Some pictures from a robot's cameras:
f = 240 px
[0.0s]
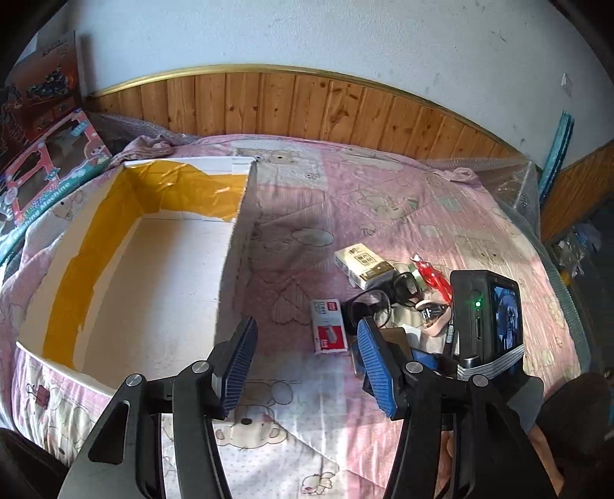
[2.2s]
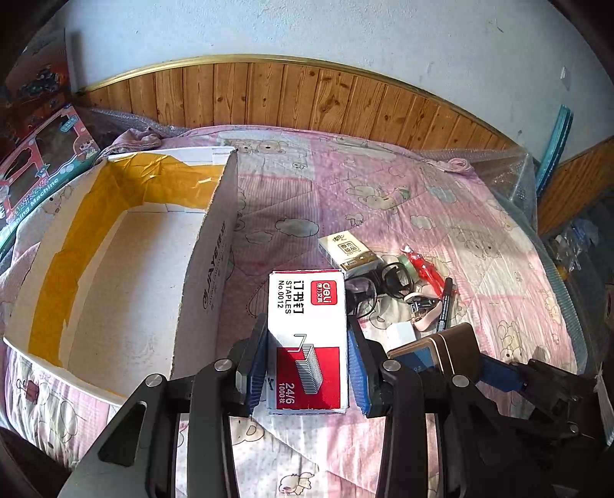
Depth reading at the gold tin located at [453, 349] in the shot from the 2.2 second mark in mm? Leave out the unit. 114
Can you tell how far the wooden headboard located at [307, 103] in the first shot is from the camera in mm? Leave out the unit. 540
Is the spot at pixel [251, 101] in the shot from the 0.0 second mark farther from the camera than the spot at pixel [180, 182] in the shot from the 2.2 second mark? yes
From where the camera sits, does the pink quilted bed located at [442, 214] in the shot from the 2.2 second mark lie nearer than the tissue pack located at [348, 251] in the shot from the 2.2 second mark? no
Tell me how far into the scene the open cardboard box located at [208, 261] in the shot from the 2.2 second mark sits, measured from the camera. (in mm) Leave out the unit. 197
